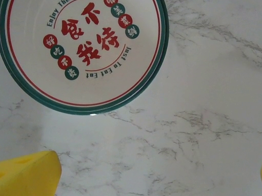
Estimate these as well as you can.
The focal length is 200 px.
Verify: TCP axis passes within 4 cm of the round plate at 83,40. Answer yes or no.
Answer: no
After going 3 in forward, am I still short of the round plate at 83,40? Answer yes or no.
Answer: yes
